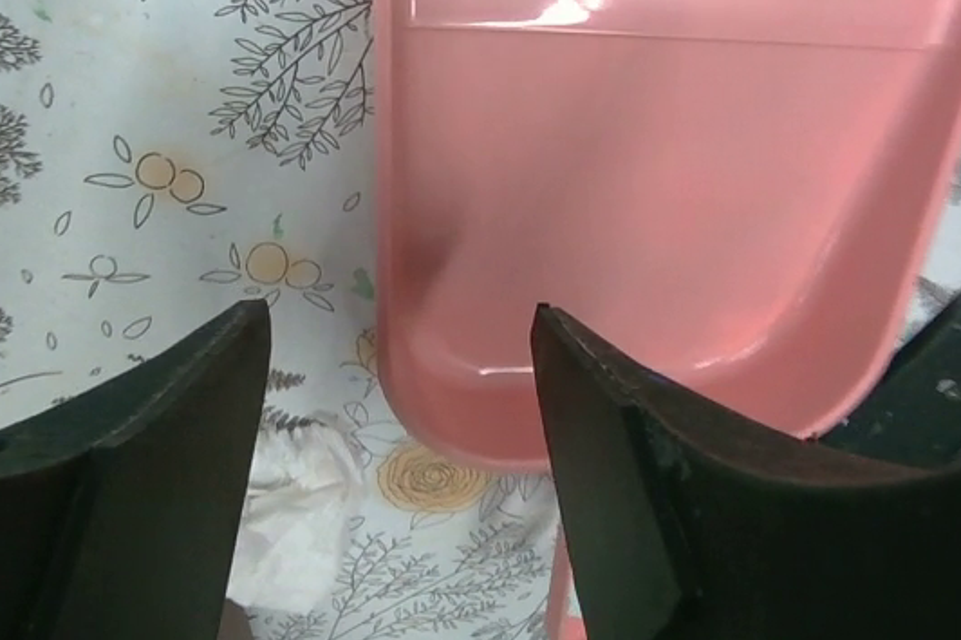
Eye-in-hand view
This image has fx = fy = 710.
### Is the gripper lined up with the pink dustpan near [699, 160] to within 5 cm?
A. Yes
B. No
B

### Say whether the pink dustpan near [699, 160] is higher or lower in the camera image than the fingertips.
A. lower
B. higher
B

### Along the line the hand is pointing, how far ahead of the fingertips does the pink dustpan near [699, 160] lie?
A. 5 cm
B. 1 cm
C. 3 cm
A

